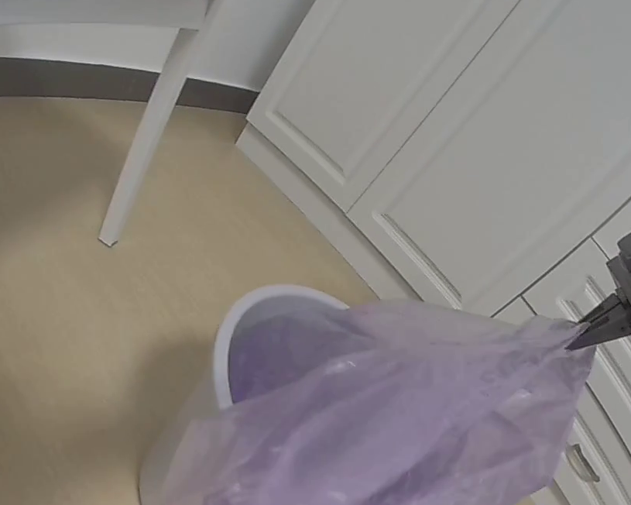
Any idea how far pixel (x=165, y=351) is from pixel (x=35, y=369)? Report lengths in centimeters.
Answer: 18.0 centimeters
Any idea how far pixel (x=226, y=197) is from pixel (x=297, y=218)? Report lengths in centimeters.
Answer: 21.1 centimeters
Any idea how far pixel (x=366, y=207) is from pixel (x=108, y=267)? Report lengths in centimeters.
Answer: 62.5 centimeters
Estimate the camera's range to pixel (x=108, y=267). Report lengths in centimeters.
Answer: 54.6 centimeters
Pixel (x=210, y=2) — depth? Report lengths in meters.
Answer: 0.413 meters
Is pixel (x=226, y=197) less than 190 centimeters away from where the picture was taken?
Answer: yes
